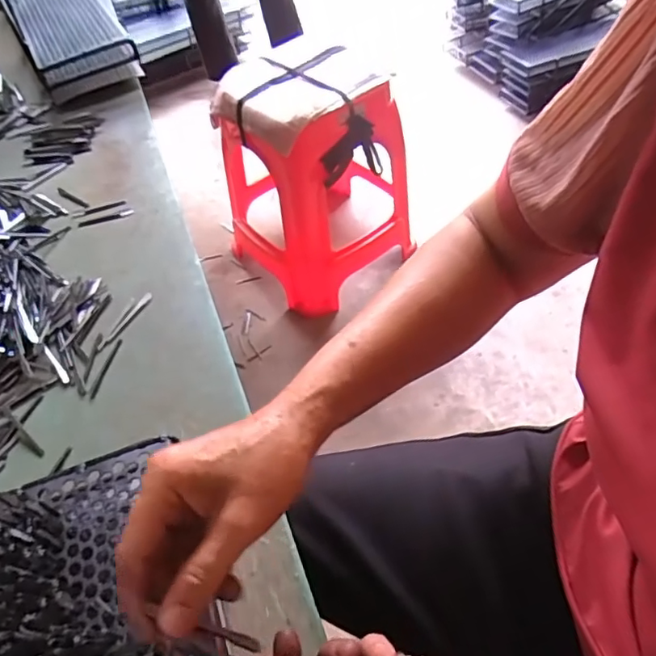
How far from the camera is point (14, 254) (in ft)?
2.04

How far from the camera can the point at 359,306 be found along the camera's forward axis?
1.41m

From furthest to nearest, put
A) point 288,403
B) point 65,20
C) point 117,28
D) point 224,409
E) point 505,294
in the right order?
point 65,20 > point 117,28 > point 224,409 > point 505,294 > point 288,403

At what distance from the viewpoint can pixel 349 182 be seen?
1599 mm

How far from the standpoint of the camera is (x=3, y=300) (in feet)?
1.88

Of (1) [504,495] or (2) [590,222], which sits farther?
(1) [504,495]

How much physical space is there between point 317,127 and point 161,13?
1.47 metres

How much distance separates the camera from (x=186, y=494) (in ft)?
0.88

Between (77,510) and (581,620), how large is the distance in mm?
328

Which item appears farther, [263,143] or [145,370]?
[263,143]

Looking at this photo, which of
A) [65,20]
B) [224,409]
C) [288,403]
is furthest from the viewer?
[65,20]

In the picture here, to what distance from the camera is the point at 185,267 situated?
605mm

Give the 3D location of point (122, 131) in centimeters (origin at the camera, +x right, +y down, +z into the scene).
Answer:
(-30.3, -29.0, 80.0)

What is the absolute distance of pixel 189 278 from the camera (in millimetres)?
592

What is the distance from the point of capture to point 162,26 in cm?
205.3

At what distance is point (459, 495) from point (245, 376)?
33.13 inches

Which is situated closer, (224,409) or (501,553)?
(501,553)

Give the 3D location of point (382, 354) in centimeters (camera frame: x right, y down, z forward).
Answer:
(3.4, 1.6, 33.7)

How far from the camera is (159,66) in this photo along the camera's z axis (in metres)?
2.10

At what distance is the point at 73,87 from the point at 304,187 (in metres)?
0.46

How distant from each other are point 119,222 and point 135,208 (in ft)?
0.09

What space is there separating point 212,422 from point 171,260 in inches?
8.84

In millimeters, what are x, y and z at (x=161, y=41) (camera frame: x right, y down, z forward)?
(-634, -1089, 2061)
